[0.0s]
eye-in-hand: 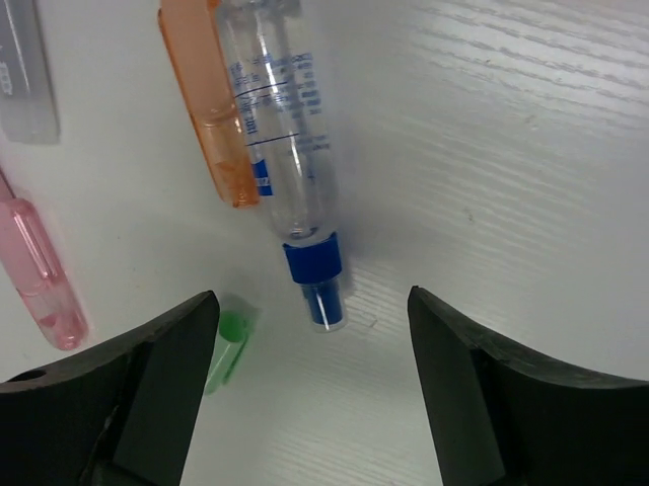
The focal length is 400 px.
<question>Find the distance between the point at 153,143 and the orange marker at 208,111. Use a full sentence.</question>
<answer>Measured point to point, the point at 153,143 and the orange marker at 208,111 are 1.5 inches apart.</answer>
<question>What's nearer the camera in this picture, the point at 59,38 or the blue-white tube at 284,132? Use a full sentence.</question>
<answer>Looking at the point at 59,38 and the blue-white tube at 284,132, the camera sits closer to the blue-white tube at 284,132.</answer>
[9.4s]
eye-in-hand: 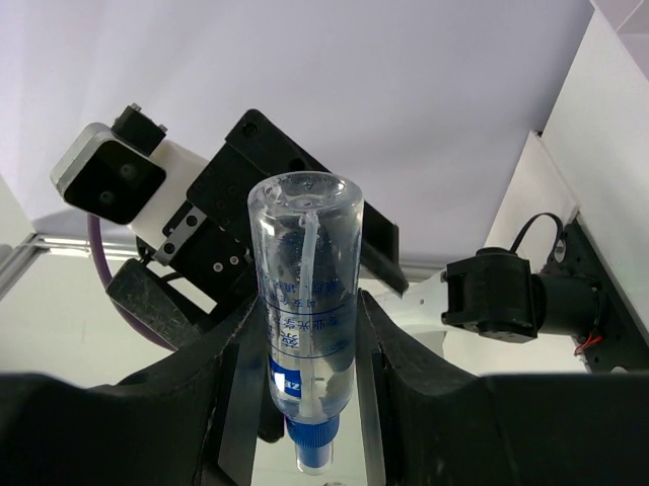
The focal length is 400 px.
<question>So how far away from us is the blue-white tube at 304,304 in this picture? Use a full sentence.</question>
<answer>The z-distance from the camera to the blue-white tube at 304,304 is 4.5 inches.</answer>
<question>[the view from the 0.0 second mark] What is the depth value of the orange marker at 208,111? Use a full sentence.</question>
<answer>Along the camera's viewing axis, the orange marker at 208,111 is 6.5 inches out.</answer>
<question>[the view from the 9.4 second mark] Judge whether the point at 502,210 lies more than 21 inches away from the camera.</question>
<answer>Yes.</answer>
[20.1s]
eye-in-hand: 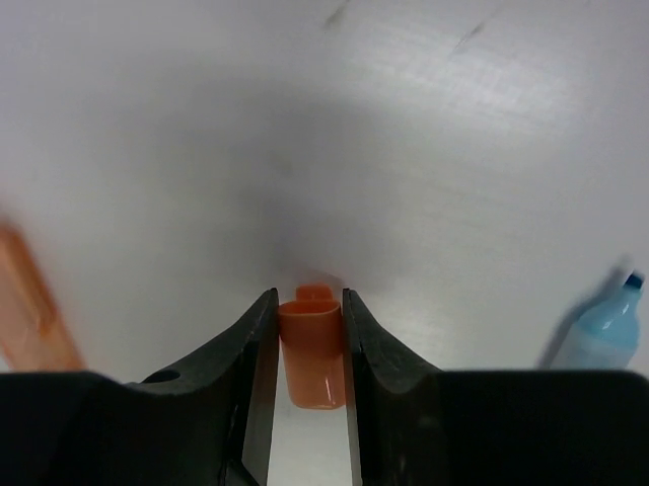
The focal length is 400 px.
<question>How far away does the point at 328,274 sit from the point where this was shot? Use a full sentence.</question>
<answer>Along the camera's viewing axis, the point at 328,274 is 6.2 inches out.</answer>
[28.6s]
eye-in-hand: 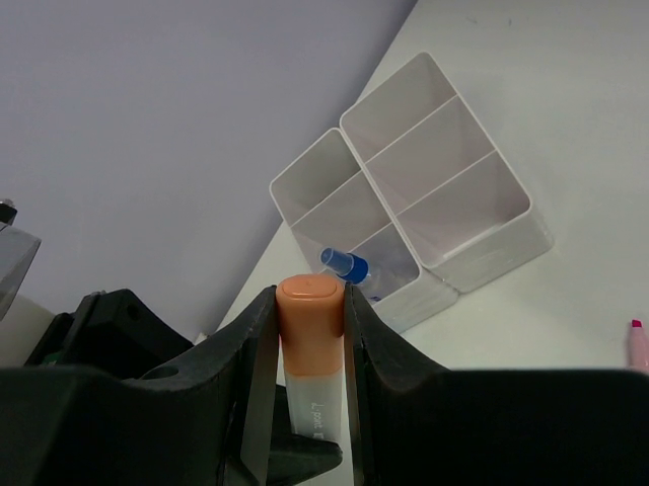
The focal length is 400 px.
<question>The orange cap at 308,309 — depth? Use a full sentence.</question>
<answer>The z-distance from the camera to the orange cap at 308,309 is 5.3 inches.</answer>
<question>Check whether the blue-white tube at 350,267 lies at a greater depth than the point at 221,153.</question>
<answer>No.</answer>
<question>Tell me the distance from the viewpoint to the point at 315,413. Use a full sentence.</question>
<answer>The depth of the point at 315,413 is 6.8 inches.</answer>
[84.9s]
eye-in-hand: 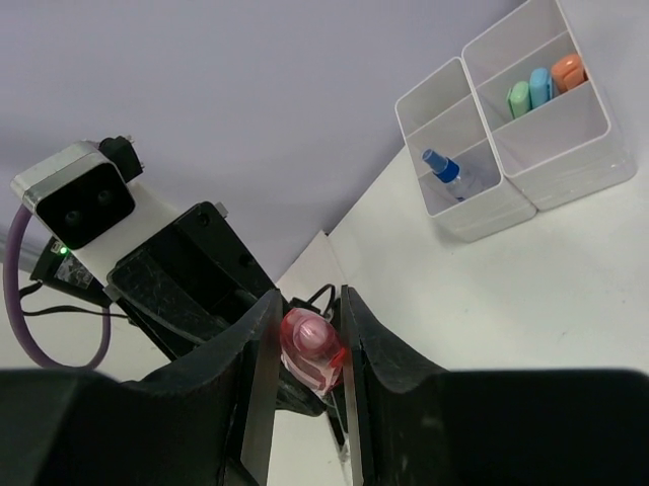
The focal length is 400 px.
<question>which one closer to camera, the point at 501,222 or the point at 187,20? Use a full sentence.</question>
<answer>Of the point at 187,20 and the point at 501,222, the one nearer the lens is the point at 501,222.</answer>
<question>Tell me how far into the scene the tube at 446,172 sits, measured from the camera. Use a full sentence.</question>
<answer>The depth of the tube at 446,172 is 16.0 inches.</answer>
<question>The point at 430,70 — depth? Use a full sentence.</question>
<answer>Seen from the camera, the point at 430,70 lies at a depth of 25.7 inches.</answer>
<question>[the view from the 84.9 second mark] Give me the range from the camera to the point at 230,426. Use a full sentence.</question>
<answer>The estimated depth of the point at 230,426 from the camera is 2.7 inches.</answer>
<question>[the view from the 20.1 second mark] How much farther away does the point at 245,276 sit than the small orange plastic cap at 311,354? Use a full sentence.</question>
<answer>Relative to the camera, the point at 245,276 is deeper than the small orange plastic cap at 311,354 by 0.9 inches.</answer>
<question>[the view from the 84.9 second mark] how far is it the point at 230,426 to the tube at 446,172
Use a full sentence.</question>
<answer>In the real scene, the point at 230,426 and the tube at 446,172 are separated by 15.0 inches, point to point.</answer>
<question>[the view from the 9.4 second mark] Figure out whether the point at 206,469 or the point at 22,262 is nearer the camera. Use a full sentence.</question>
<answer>Between the point at 22,262 and the point at 206,469, the lens is nearest to the point at 206,469.</answer>
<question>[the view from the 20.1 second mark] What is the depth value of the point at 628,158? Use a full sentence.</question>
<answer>The distance from the camera to the point at 628,158 comes out to 5.5 inches.</answer>
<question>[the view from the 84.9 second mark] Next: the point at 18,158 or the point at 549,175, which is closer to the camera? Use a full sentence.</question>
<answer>Of the point at 18,158 and the point at 549,175, the shallower in depth is the point at 549,175.</answer>
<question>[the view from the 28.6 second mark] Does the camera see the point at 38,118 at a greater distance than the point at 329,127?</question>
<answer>No.</answer>
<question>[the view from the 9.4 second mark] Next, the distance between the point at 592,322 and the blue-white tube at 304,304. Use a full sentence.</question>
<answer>Measured point to point, the point at 592,322 and the blue-white tube at 304,304 are 15.3 inches apart.</answer>
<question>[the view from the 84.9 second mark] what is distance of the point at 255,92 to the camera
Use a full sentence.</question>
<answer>Along the camera's viewing axis, the point at 255,92 is 24.2 inches out.</answer>
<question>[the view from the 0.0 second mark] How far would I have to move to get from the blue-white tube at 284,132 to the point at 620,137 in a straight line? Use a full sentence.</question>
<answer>Going straight from the blue-white tube at 284,132 to the point at 620,137 covers 5.2 inches.</answer>
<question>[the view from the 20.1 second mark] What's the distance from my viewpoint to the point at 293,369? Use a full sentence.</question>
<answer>The camera sees the point at 293,369 at a depth of 5.5 inches.</answer>
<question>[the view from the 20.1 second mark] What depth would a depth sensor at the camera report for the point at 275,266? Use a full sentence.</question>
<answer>The range from the camera to the point at 275,266 is 6.2 inches.</answer>
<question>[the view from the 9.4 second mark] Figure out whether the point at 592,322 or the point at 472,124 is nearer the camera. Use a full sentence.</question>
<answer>The point at 472,124 and the point at 592,322 differ in depth, and the closer of them is the point at 592,322.</answer>
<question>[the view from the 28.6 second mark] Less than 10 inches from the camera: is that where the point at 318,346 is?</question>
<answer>Yes.</answer>
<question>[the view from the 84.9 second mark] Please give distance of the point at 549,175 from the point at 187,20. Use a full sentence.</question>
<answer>Between the point at 549,175 and the point at 187,20, the distance is 19.6 inches.</answer>
